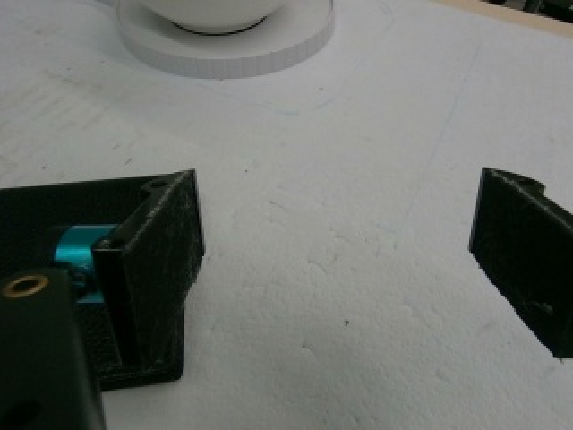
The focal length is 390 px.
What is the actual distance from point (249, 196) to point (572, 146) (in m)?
0.19

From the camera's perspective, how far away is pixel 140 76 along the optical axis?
0.873 feet

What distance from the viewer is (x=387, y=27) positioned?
306mm

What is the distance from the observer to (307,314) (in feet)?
0.54

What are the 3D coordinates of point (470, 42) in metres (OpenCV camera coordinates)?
(0.143, -0.135, 0.295)

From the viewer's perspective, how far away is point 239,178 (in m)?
0.21

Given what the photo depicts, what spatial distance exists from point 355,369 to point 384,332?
0.02 metres

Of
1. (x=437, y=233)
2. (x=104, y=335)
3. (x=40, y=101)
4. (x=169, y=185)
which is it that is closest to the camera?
(x=169, y=185)

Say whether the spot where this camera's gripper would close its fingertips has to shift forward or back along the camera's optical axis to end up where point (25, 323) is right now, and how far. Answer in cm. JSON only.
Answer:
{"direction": "back", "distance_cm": 5.3}

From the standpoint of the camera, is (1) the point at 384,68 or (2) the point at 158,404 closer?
(2) the point at 158,404

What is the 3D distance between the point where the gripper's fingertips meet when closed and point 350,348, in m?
0.06

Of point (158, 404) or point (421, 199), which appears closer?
point (158, 404)

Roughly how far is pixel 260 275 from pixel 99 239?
10.1 centimetres

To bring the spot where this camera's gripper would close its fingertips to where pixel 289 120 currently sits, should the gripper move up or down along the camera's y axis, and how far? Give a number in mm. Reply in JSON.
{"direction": "up", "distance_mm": 64}

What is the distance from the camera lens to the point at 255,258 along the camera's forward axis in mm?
180

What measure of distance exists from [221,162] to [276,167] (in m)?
0.03

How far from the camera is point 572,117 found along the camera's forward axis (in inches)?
9.43

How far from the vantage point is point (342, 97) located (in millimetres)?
252

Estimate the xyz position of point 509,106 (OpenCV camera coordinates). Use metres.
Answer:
(0.146, -0.071, 0.246)

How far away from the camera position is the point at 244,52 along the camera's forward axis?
10.23 inches

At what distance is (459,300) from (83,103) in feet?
0.80

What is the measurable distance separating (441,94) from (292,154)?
4.54 inches

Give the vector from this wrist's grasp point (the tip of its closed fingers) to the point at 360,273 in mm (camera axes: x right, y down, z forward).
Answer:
(19, 20, 62)

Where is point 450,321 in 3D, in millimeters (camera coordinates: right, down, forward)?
(69, 45, 160)

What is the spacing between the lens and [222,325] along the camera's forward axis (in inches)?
6.33

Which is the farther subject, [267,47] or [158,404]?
[267,47]

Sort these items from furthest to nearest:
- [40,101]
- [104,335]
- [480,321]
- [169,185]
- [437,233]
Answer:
1. [40,101]
2. [437,233]
3. [480,321]
4. [104,335]
5. [169,185]
